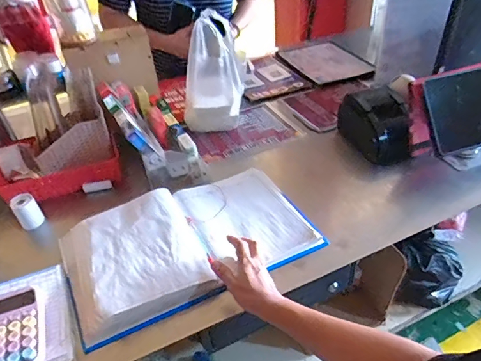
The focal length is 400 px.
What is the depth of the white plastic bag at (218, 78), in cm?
103.3
